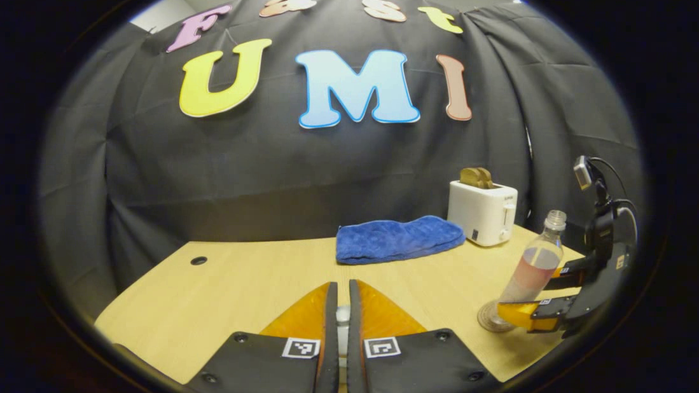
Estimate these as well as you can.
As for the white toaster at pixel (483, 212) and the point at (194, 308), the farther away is the white toaster at pixel (483, 212).
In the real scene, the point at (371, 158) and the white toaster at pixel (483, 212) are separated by 14.7 inches, point to point.
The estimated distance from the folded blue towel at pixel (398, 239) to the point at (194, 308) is 21.6 inches.
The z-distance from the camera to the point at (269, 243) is 24.6 inches.
